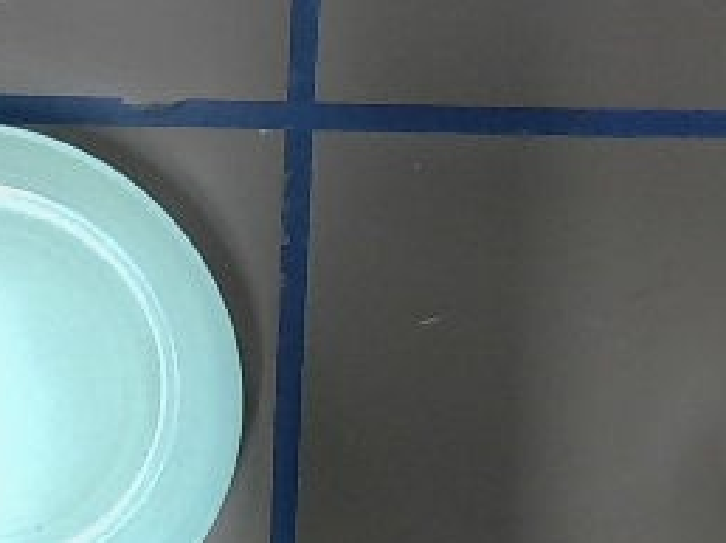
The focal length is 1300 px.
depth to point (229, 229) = 48.3 cm
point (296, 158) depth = 48.4 cm
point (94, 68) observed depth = 47.2 cm
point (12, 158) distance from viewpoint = 46.4 cm
